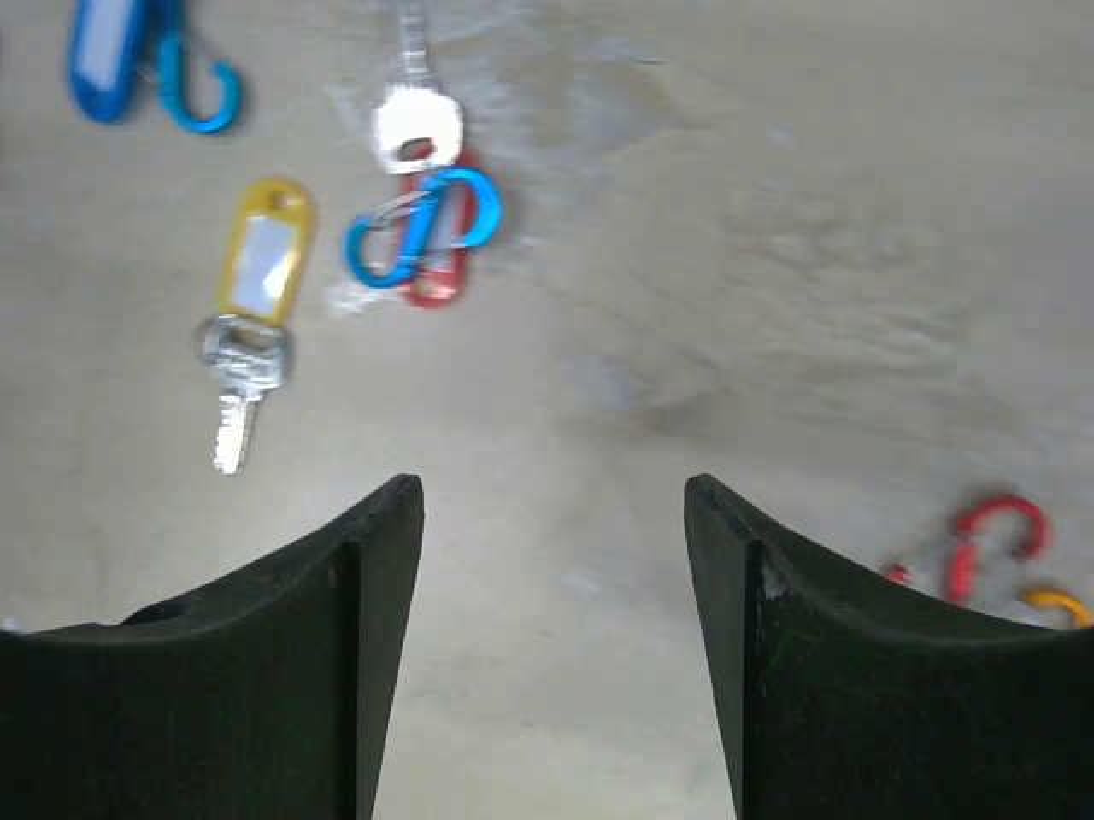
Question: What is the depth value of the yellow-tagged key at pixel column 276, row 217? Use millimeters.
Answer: 202 mm.

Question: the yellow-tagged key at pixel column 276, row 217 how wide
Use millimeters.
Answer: 24 mm.

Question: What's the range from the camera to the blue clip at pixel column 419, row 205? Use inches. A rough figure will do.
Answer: 8 in.

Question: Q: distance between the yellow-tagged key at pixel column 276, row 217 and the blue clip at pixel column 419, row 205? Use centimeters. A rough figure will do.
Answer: 5 cm.

